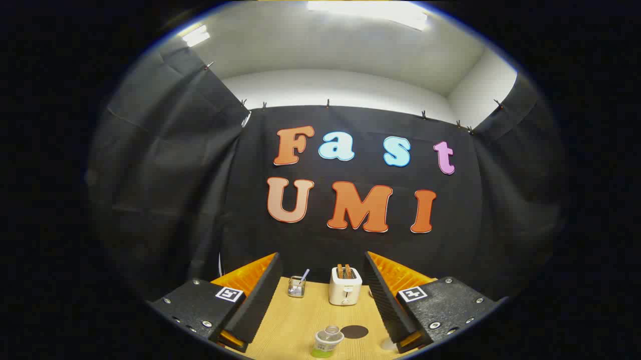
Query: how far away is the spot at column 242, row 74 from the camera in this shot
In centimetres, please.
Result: 201
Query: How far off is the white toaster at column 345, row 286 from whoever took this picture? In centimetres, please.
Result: 57
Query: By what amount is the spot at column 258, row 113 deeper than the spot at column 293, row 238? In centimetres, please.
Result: 33
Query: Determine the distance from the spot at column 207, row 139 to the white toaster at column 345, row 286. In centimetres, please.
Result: 122
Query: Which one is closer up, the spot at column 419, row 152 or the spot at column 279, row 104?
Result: spot at column 419, row 152
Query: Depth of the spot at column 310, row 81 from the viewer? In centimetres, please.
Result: 188
